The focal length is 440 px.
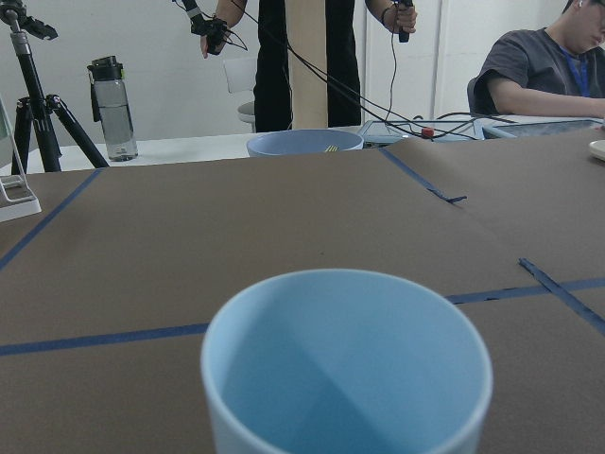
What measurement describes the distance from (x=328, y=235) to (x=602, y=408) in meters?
0.229

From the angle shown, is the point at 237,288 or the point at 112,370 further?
the point at 237,288

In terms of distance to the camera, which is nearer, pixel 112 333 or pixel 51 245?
pixel 112 333

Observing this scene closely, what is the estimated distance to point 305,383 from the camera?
0.161 meters

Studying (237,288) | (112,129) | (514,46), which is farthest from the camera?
(514,46)

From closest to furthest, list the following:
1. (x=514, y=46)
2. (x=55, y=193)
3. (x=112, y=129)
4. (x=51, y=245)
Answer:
(x=51, y=245), (x=55, y=193), (x=112, y=129), (x=514, y=46)

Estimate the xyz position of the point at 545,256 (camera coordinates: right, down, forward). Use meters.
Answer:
(0.183, 0.021, 0.332)

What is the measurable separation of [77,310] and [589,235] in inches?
15.60

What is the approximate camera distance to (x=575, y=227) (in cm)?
37.6

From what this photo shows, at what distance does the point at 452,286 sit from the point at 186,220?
10.04 inches

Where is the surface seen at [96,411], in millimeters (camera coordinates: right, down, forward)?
(-100, 88, 213)

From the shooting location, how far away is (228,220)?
42.4 centimetres

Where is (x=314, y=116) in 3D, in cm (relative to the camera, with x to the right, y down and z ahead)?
(3.0, -30.6, 119.2)

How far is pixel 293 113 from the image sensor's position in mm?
1192

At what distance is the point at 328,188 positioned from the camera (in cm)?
49.5

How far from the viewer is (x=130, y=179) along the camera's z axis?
0.561 metres

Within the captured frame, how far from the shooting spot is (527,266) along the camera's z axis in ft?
1.051

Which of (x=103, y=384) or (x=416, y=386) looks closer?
(x=416, y=386)

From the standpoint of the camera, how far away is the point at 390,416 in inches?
6.06

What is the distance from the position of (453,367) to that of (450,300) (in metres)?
0.159

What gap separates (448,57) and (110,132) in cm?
206.8

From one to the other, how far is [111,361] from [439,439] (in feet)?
0.611

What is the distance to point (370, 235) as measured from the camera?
0.380m
